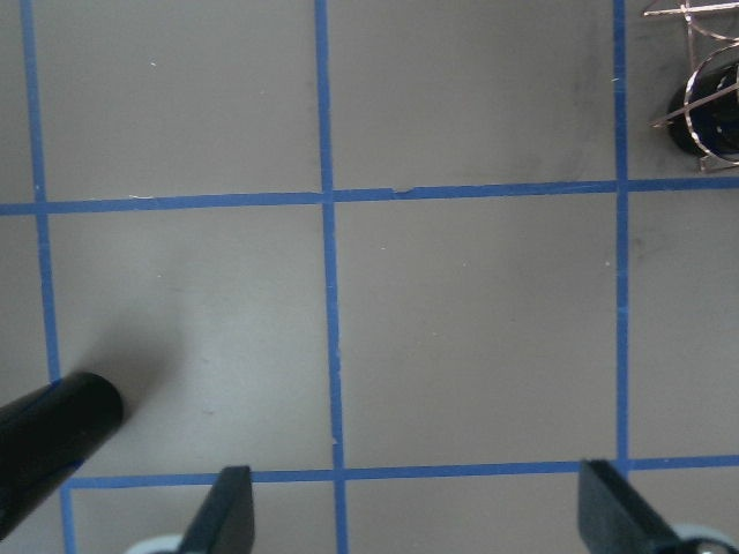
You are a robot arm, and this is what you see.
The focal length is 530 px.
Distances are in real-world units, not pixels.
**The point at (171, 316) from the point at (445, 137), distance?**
Around 10.8 in, point to point.

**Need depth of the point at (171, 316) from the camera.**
The point at (171, 316) sits about 17.8 in away.

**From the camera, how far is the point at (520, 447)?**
About 18.1 in from the camera.

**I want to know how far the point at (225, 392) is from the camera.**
That's 18.0 in.

